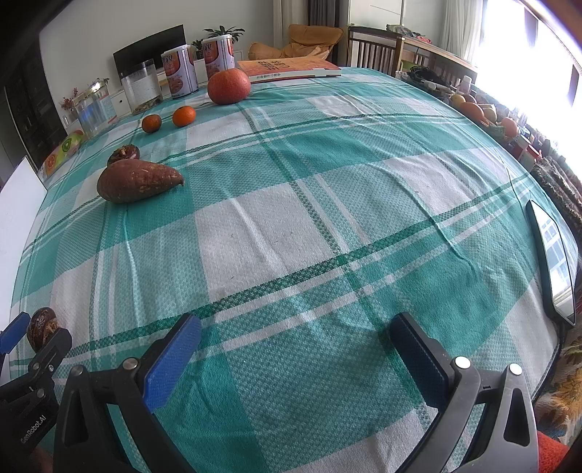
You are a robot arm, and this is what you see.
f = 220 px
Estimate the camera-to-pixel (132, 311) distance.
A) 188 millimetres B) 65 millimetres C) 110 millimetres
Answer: C) 110 millimetres
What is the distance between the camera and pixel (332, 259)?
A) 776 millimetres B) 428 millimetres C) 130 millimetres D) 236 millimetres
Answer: C) 130 millimetres
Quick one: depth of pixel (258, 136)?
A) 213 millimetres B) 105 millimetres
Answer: A) 213 millimetres
